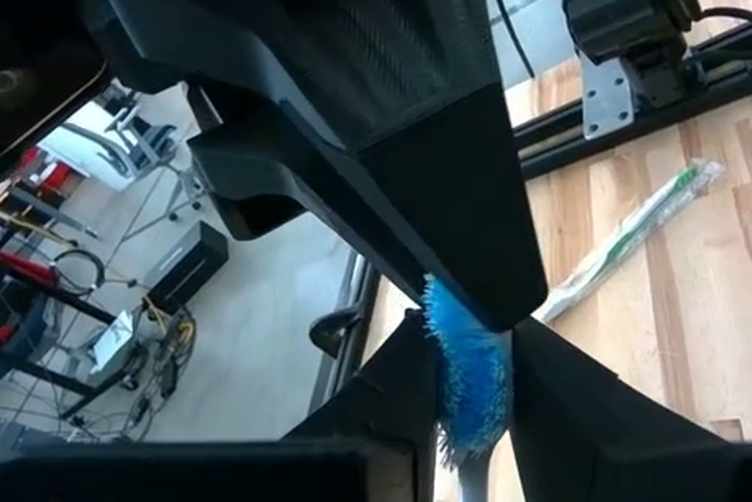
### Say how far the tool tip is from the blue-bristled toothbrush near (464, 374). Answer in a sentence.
The Euclidean distance from the gripper fingertips to the blue-bristled toothbrush near (464, 374) is 23 mm.

